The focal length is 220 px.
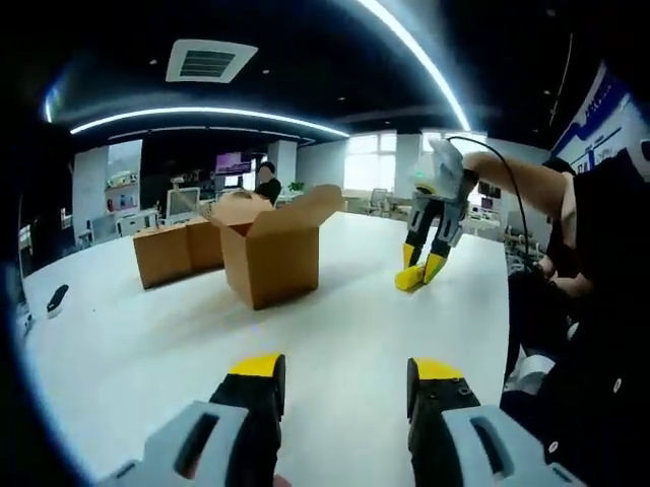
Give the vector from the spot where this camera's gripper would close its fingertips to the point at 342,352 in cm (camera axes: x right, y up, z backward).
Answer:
(0.4, -2.7, -4.6)

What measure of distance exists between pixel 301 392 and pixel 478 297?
0.271 meters

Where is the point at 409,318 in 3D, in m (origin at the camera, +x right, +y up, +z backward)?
(0.076, -0.063, -0.223)

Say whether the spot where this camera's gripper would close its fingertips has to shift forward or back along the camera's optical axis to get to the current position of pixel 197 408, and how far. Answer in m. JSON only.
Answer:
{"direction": "back", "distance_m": 0.079}

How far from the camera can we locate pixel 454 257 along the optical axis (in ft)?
1.495

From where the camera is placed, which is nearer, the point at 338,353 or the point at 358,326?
the point at 338,353

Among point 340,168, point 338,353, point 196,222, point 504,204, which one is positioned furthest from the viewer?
point 340,168

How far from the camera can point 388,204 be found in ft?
15.958

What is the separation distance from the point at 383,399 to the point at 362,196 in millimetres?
5523

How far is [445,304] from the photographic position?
249 mm

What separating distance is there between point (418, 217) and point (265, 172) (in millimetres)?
2685

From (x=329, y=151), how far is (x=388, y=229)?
18.947 feet

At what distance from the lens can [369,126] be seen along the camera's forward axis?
4.483 meters

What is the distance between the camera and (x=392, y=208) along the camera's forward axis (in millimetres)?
4811

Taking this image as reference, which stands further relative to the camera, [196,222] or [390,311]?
[196,222]

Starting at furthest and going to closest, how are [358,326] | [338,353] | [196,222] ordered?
[196,222]
[358,326]
[338,353]

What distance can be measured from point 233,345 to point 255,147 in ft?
21.886

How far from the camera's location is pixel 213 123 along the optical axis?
3546 millimetres

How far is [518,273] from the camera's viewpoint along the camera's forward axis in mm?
602

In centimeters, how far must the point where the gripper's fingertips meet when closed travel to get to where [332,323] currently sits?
8.7

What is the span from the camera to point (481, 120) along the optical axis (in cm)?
285.5

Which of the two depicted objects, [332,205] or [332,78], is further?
[332,78]

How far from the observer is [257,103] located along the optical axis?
2.888 m

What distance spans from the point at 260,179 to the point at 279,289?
2.713 m

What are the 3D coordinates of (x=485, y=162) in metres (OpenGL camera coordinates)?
(0.235, 0.159, -0.262)

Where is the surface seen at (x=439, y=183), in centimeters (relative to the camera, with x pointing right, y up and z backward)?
(12.2, 9.6, -23.4)

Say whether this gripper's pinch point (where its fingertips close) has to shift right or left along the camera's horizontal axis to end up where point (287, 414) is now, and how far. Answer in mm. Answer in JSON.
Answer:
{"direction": "left", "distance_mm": 31}
